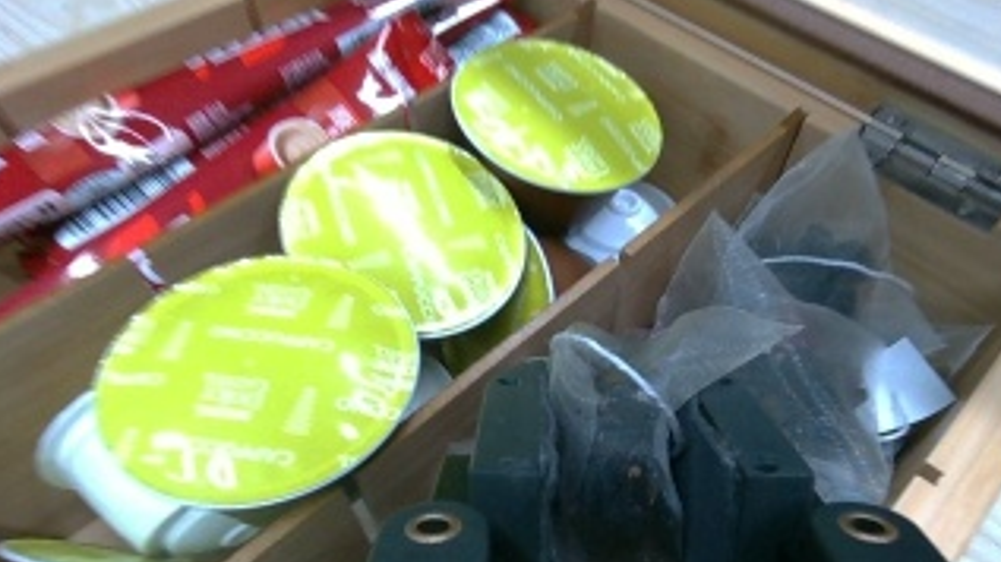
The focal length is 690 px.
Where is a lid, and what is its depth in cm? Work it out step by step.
Position in the image: (257, 370)
Edge pixels: (101, 433), (412, 329)
Span in pixels = sqrt((412 - 101)^2 + (433 - 329)^2) = 328 px
Real span ≈ 5.2 cm
Distance = focal length * real span / span in pixels = 690 * 5.2 / 328 = 10.9 cm
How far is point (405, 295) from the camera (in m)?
0.14
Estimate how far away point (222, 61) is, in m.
0.16
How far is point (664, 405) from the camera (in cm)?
9.0
